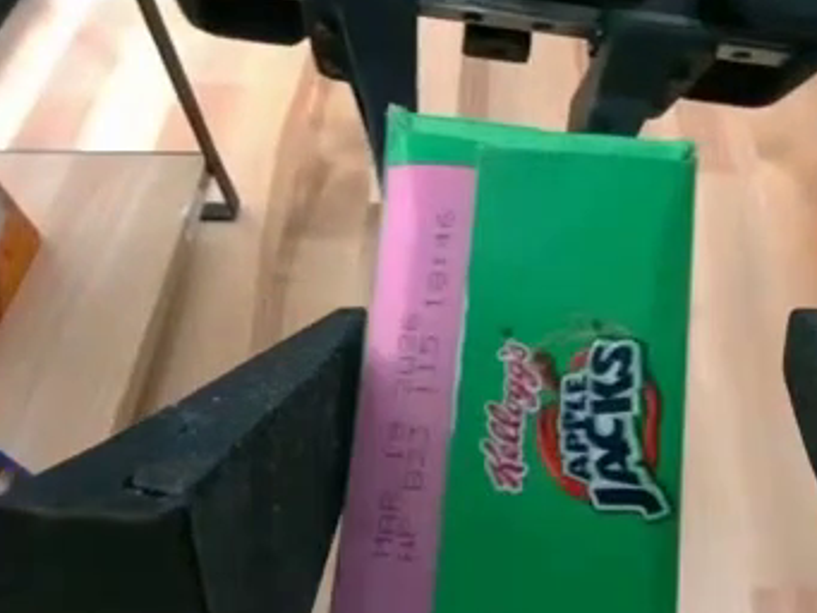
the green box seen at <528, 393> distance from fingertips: 3 cm
